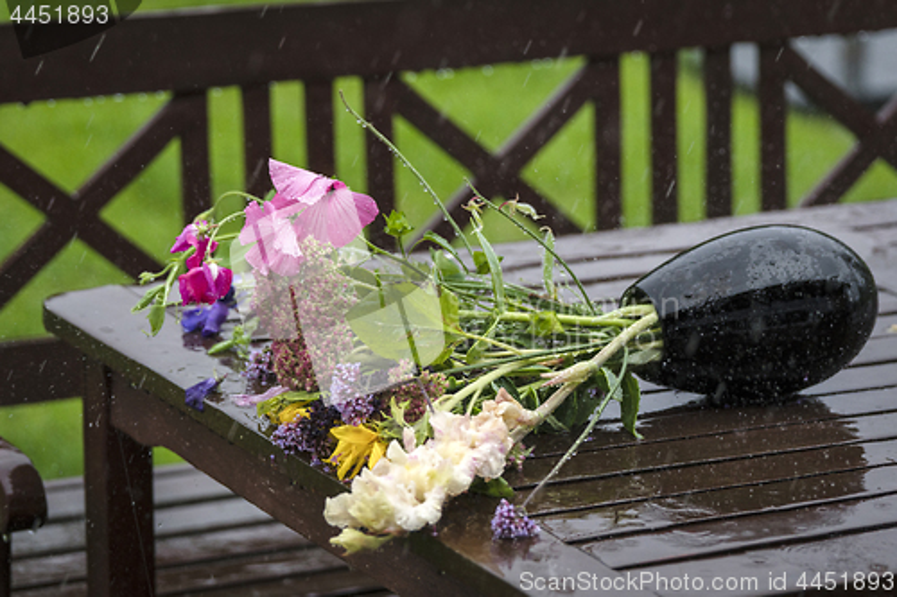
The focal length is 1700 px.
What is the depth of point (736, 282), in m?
1.577
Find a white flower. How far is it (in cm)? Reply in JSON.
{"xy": [424, 474], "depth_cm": 129.8}
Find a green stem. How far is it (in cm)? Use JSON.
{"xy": [413, 171], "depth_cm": 149.3}
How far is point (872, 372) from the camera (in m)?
1.720
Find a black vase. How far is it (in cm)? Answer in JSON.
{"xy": [757, 312], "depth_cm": 157.0}
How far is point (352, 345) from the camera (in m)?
1.435
